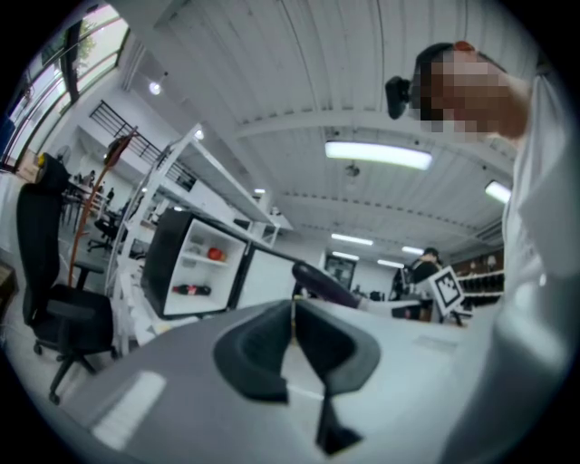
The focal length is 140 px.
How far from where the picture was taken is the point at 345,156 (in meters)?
1.381

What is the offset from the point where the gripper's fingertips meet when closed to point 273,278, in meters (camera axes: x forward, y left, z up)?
(0.739, 0.126, -0.249)

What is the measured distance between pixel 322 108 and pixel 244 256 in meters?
1.744

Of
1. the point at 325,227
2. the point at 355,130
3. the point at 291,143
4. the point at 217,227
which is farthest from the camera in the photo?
the point at 325,227

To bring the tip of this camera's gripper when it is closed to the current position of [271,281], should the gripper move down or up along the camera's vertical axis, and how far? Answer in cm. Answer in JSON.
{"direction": "down", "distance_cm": 26.6}

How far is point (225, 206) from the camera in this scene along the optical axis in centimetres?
449.7

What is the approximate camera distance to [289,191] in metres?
3.195

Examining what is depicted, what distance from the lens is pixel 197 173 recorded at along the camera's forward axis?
138.8 cm

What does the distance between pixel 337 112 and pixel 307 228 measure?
3.986 m

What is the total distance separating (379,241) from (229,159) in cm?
650.3

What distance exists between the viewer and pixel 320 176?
2376 millimetres

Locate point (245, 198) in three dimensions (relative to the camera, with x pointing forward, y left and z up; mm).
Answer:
(1671, 593, 434)

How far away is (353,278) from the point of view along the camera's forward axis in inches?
218.58

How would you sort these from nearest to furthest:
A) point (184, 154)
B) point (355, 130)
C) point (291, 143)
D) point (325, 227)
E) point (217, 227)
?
point (217, 227), point (184, 154), point (355, 130), point (291, 143), point (325, 227)

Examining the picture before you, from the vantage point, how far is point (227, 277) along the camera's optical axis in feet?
2.505

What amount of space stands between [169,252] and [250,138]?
2204 mm

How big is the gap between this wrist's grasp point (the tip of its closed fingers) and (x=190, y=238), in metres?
0.800

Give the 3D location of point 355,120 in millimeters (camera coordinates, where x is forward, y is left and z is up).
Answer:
(1106, -664, 1150)

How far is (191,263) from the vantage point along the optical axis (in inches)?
26.81

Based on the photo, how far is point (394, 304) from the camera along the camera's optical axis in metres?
0.160

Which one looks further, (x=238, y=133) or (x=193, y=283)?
(x=238, y=133)

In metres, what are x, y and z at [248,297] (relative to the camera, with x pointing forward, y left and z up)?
(0.759, 0.258, -0.399)

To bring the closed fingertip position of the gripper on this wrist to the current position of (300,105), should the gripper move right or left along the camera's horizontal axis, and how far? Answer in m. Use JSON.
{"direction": "right", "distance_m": 0.096}

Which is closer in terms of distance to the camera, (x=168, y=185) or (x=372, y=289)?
(x=168, y=185)

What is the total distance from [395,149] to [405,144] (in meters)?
0.450

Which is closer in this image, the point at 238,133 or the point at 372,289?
the point at 238,133

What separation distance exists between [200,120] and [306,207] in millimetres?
4508
